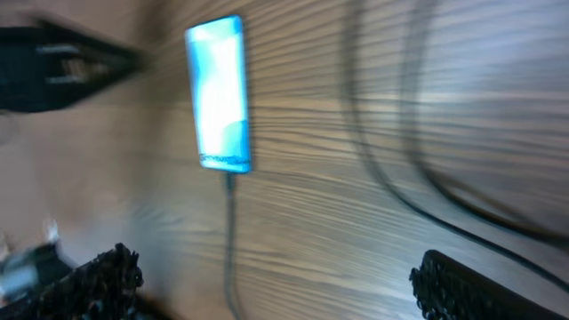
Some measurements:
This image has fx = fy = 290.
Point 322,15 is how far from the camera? 23.0 cm
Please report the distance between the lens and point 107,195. 54.9 cm
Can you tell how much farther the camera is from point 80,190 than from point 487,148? 44.4 cm
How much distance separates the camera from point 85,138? 55.0 cm
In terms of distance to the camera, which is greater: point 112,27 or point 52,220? point 52,220
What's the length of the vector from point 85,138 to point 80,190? 15.1 cm
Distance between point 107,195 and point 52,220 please 41.9 cm
